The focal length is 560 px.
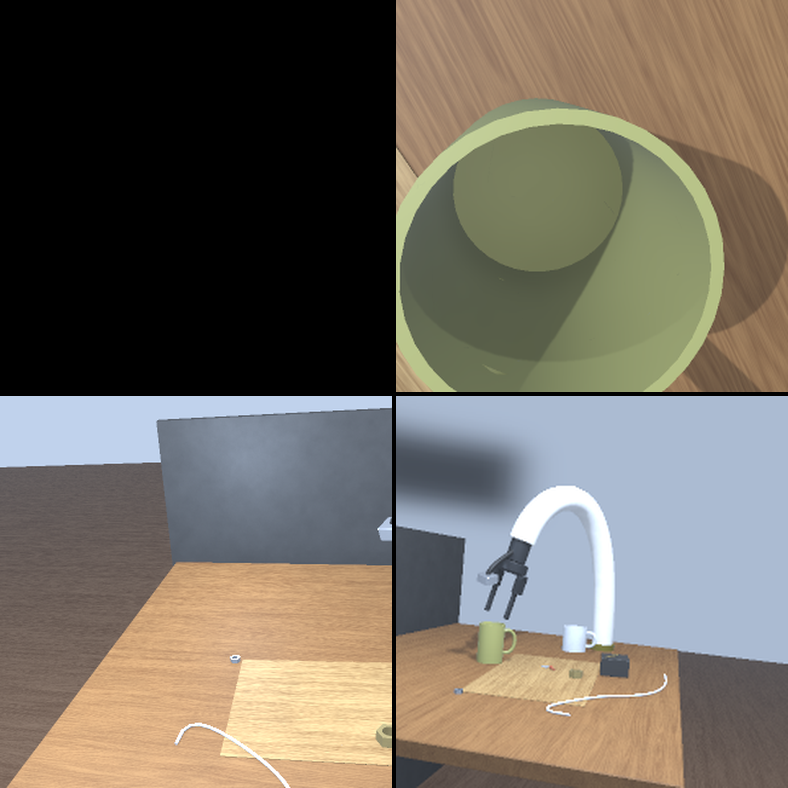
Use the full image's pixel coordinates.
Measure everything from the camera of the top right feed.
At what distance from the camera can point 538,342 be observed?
0.159 m

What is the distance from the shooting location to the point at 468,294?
167 millimetres

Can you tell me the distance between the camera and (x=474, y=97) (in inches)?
8.26

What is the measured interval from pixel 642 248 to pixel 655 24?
9.0 centimetres

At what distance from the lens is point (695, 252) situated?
0.130 m

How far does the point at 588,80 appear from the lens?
214 millimetres

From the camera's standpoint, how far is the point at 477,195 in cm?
21.2

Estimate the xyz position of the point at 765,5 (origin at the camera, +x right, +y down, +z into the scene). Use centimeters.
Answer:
(6.9, -7.5, 21.8)

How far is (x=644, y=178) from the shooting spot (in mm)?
171

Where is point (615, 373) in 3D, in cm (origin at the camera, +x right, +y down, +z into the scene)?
(0.6, 4.3, 13.5)

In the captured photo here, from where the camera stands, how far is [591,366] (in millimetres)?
142

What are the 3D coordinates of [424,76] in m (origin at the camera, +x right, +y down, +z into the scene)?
(-0.060, -0.043, 0.206)

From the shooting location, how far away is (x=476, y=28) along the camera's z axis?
0.205 meters
